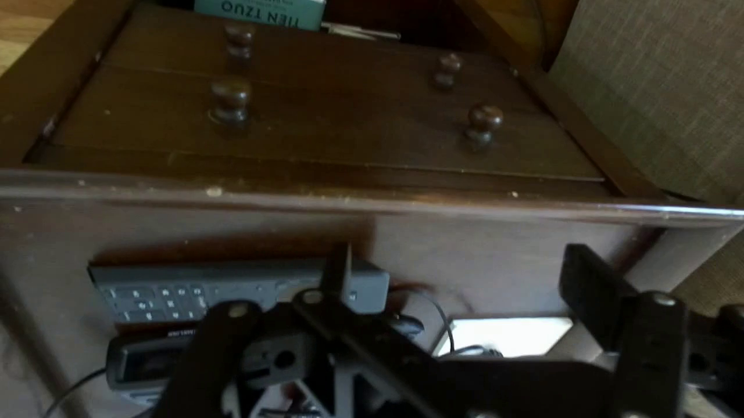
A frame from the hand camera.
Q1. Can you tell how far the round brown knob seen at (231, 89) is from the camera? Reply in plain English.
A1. Approximately 10.8 inches.

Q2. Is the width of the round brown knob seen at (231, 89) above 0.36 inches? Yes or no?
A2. Yes

